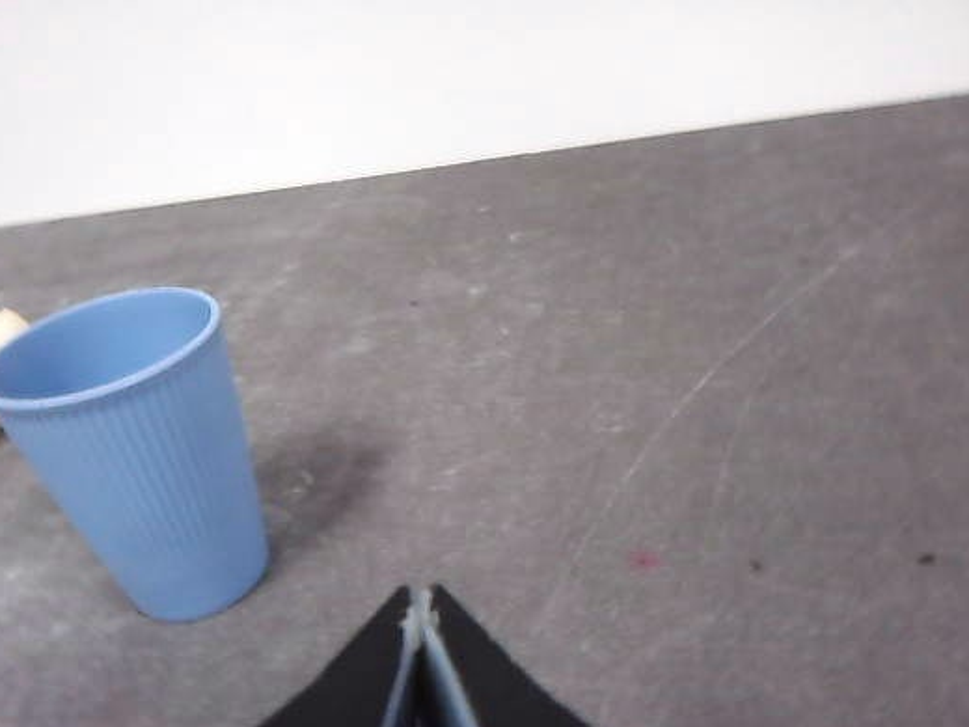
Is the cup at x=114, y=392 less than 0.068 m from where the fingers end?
nope
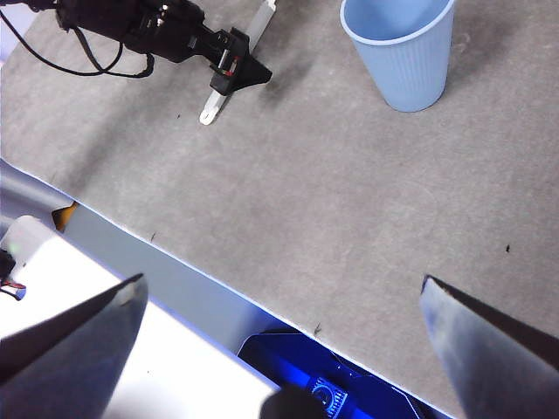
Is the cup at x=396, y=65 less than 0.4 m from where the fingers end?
yep
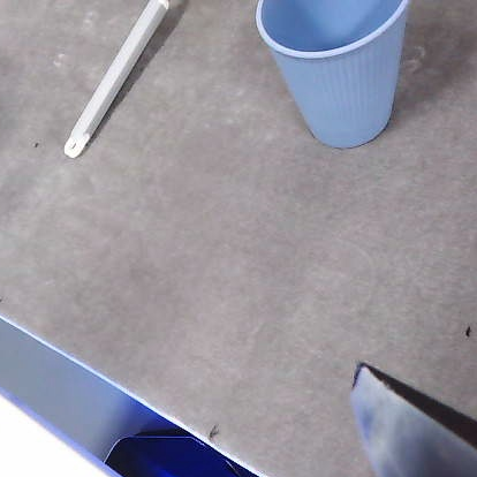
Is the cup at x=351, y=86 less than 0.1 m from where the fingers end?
nope
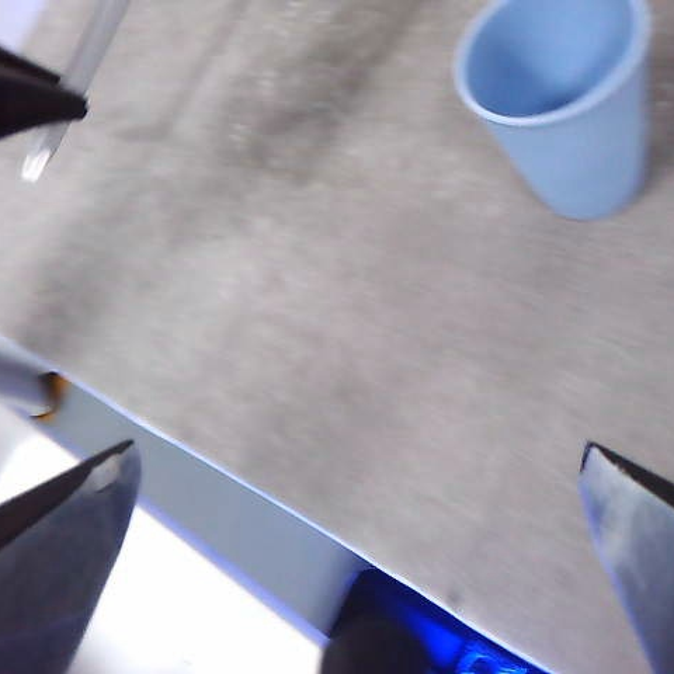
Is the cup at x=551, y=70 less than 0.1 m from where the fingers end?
nope
